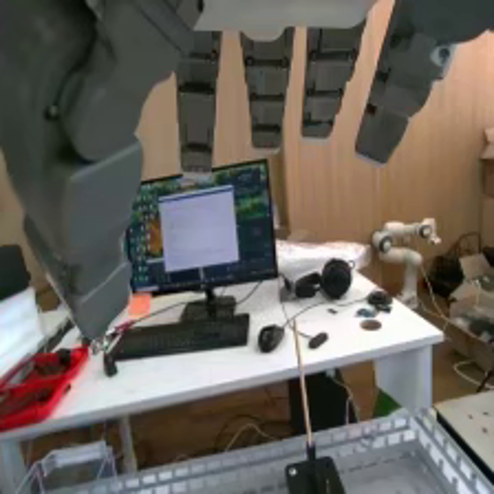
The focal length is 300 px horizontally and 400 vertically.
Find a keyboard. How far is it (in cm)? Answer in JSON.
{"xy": [186, 336], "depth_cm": 97.2}
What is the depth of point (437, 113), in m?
2.74
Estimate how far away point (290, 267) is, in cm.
116.3
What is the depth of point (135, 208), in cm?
111.3
